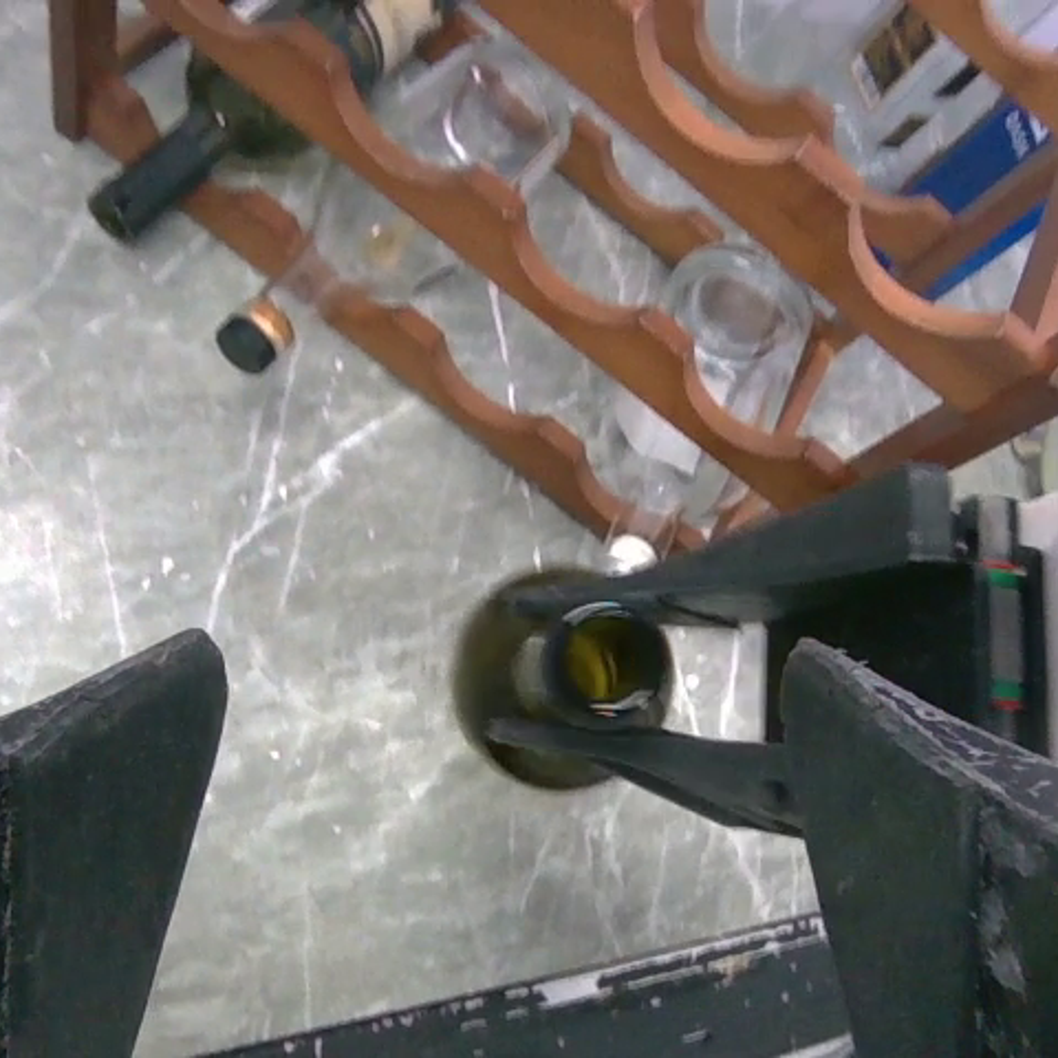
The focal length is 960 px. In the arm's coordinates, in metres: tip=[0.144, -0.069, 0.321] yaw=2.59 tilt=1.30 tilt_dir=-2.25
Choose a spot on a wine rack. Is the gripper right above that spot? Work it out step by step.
Wine rack: at (999, 362)
Spot straight below the gripper: (222, 820)
Error right in the image ≈ 0.217 m
Error up in the image ≈ 0.148 m
Image right, in the arm's axes = (cos(yaw), sin(yaw)) = (cos(2.59), sin(2.59)) = (-0.852, 0.524)
Image up, in the arm's axes = (-sin(yaw), cos(yaw)) = (-0.524, -0.852)
Move = error right × image right + error up × image up = 0.217 × (-0.852, 0.524) + 0.148 × (-0.524, -0.852) = (-0.262, -0.012) m
Target = tip + move = (0.144, -0.069) + (-0.262, -0.012) = (-0.118, -0.081) m
Distance to move = √((-0.262)² + (-0.012)²) = 0.262 m
Lined up (within 0.02 m)? 0.262 ≥ 0.02, so no
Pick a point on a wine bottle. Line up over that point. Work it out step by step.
Wine bottle: at (234, 126)
Spot straight below the gripper: (222, 820)
Error right in the image ≈ -0.044 m
Error up in the image ≈ 0.333 m
Image right, in the arm's axes = (cos(yaw), sin(yaw)) = (cos(2.59), sin(2.59)) = (-0.852, 0.524)
Image up, in the arm's axes = (-sin(yaw), cos(yaw)) = (-0.524, -0.852)
Move = error right × image right + error up × image up = -0.044 × (-0.852, 0.524) + 0.333 × (-0.524, -0.852) = (-0.137, -0.307) m
Target = tip + move = (0.144, -0.069) + (-0.137, -0.307) = (0.007, -0.376) m
Distance to move = √((-0.137)² + (-0.307)²) = 0.336 m
Lined up before the move (within 0.02 m)? 0.336 ≥ 0.02, so no
